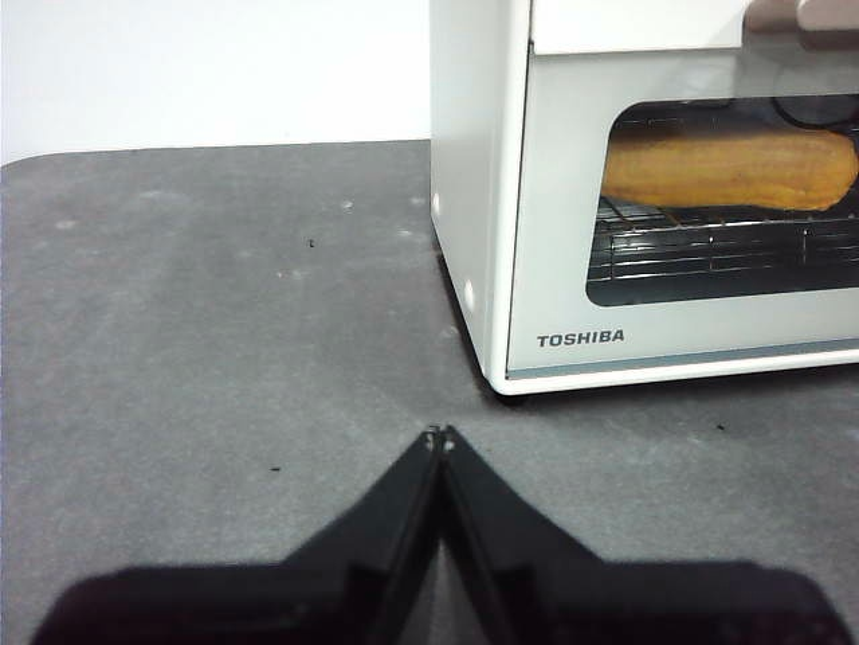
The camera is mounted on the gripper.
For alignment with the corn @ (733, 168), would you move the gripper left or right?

Confirmed: right.

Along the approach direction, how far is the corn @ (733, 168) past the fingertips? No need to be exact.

I'd say 158 mm.

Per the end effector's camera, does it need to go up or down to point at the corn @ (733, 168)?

Up, in the image.

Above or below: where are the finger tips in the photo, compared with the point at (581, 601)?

In the photo, the finger tips are above the point at (581, 601).

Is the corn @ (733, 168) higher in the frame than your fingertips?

Yes.

